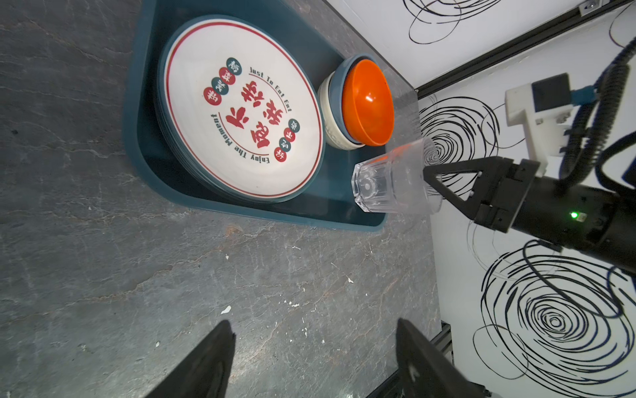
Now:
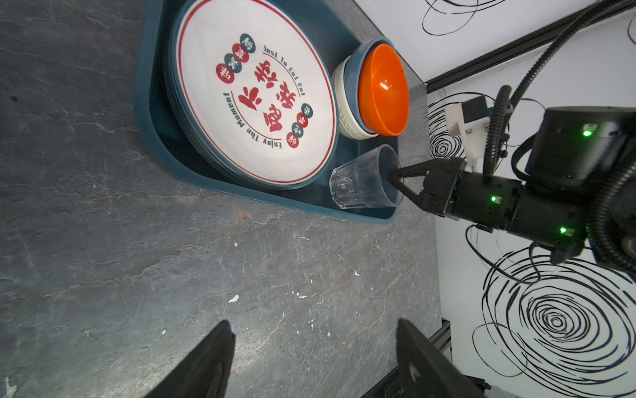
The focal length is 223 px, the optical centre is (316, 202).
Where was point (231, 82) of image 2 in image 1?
[218, 103]
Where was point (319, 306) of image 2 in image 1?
[312, 314]
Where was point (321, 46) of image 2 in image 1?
[307, 63]
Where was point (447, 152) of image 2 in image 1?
[440, 156]
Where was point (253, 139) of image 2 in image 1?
[241, 155]
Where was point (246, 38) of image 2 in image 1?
[233, 61]
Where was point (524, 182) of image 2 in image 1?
moved
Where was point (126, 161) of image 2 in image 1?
[119, 183]
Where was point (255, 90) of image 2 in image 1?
[242, 109]
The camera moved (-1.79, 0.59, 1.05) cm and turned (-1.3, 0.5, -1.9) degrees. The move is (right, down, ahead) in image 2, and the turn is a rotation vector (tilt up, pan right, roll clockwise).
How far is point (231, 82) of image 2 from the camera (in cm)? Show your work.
Match in image 1: (218, 103)
Lens distortion: small, but non-square pixels can throw off triangulation
Depth by eye: about 22.9 cm
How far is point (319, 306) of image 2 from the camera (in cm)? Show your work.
Match in image 1: (312, 314)
Lens distortion: small, but non-square pixels can throw off triangulation
Depth by eye: about 32.5 cm
